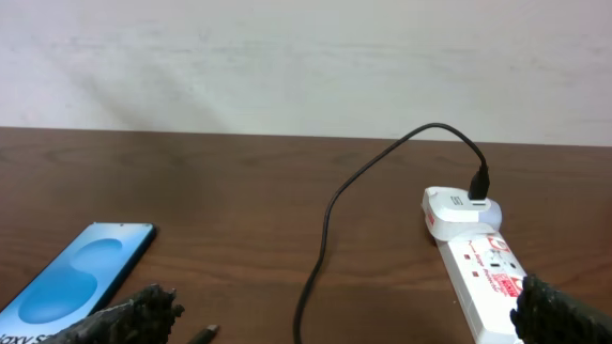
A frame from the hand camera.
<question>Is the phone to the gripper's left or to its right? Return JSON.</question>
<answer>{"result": "left"}</answer>
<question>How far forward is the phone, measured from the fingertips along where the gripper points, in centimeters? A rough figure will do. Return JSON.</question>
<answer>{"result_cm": 17}</answer>
